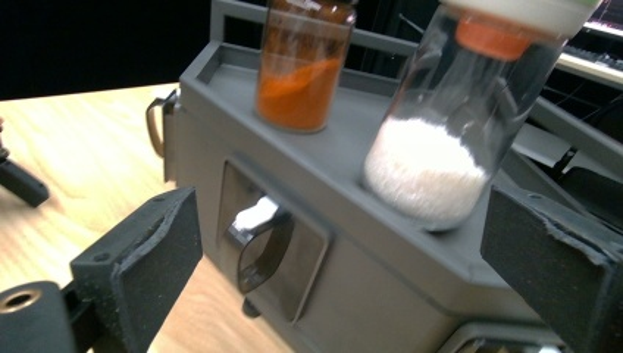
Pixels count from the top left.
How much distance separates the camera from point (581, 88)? Maybe 158.3 centimeters.
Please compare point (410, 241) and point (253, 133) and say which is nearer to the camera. Going with point (410, 241).
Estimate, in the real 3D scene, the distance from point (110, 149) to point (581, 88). About 204.3 centimeters.
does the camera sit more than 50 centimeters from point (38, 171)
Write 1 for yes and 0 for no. 0
